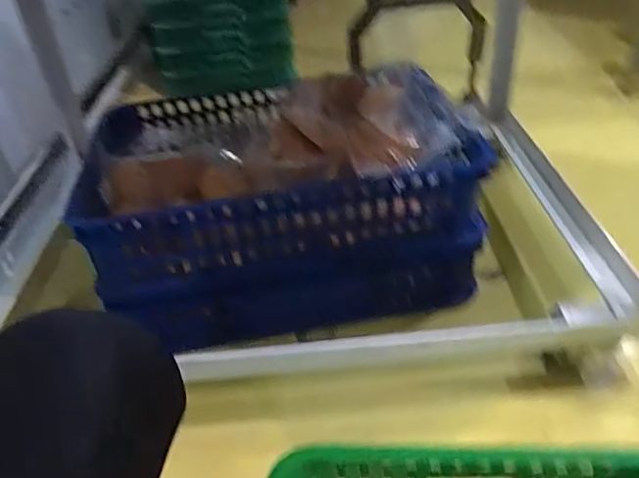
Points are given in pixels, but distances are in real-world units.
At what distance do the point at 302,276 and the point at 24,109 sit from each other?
814 mm

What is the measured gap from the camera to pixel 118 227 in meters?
0.77

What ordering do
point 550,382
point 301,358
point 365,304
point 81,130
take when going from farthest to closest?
point 81,130
point 365,304
point 550,382
point 301,358

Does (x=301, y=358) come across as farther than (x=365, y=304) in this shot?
No

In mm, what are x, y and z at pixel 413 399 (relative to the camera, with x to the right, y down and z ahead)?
(139, 237, 844)

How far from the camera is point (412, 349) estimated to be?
2.417ft

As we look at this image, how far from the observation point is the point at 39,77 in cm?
124.2

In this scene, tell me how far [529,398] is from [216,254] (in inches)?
19.62

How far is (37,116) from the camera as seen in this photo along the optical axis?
125.3 centimetres

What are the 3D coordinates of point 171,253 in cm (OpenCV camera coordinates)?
(-21.6, 2.1, 82.8)

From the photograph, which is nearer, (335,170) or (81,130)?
(335,170)

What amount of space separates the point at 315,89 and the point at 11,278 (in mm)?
592

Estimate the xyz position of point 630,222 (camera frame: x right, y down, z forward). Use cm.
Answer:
(86.8, -4.5, 159.1)

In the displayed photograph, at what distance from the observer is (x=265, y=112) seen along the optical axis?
1094 millimetres

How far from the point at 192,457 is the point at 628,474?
52.0 cm

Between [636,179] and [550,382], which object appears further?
[636,179]

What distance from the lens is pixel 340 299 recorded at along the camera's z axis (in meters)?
0.92

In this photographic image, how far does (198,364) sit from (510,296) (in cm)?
58.2

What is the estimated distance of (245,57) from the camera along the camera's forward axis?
1.76 metres

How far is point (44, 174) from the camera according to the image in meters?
1.26

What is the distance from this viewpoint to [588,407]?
798mm

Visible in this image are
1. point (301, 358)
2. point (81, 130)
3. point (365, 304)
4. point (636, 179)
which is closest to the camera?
point (301, 358)

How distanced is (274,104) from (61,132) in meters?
0.50
